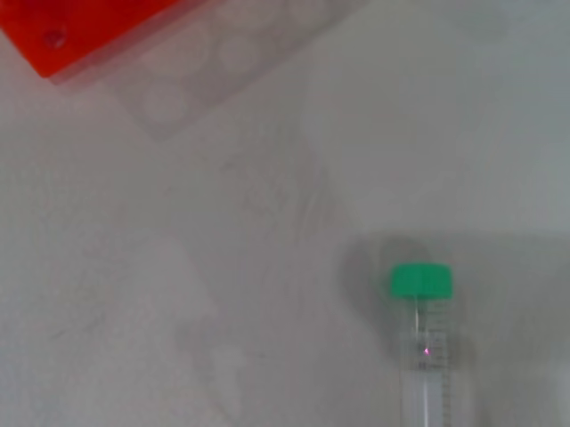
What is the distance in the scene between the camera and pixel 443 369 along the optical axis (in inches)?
9.18

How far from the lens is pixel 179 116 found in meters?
0.24

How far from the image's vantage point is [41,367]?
0.675 ft

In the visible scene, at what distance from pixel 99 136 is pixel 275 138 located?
3.00 inches

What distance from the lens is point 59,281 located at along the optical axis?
0.703 ft

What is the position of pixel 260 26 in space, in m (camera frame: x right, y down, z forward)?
(-0.015, -0.091, 0.260)

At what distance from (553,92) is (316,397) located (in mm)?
194

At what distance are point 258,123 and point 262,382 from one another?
11.4cm

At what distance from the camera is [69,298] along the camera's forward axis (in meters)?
0.21

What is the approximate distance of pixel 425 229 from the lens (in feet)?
0.82

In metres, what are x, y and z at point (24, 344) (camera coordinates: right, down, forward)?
(-0.101, 0.049, 0.206)

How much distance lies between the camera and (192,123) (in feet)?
0.79

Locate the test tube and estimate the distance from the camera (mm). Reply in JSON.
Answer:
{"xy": [425, 357], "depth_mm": 233}

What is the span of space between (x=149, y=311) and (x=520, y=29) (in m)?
0.23

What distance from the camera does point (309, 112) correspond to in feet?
0.82
